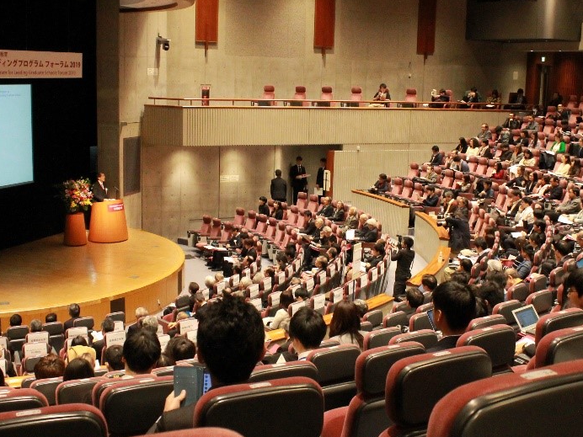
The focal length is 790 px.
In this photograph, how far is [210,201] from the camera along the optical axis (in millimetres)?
20640

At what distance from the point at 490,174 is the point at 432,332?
44.2 ft

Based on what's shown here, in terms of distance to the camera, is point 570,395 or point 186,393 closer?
point 570,395

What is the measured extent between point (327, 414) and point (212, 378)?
1.21m

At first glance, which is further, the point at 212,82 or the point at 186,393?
the point at 212,82

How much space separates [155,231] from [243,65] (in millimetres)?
5354

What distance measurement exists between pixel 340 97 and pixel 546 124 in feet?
20.1

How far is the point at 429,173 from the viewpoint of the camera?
718 inches

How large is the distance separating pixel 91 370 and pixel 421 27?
68.7 ft

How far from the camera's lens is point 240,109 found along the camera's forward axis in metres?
19.0

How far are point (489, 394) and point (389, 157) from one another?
64.7ft

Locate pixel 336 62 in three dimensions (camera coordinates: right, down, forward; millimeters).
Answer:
(1312, -4536, 22857)

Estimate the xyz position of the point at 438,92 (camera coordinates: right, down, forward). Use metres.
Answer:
(4.56, -3.92, 24.32)

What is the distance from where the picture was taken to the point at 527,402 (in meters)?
1.52

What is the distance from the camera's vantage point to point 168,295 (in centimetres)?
1371

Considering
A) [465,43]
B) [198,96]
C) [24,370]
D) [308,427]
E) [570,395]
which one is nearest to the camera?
[570,395]

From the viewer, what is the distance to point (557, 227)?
11.8 metres

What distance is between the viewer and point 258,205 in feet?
70.5

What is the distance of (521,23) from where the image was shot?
74.3 feet

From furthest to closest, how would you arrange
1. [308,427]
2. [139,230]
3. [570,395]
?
[139,230], [308,427], [570,395]

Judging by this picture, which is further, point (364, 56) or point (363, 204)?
point (364, 56)

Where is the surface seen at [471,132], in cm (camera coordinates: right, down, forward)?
(508, -243, 2215)

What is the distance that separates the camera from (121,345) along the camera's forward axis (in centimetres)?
674
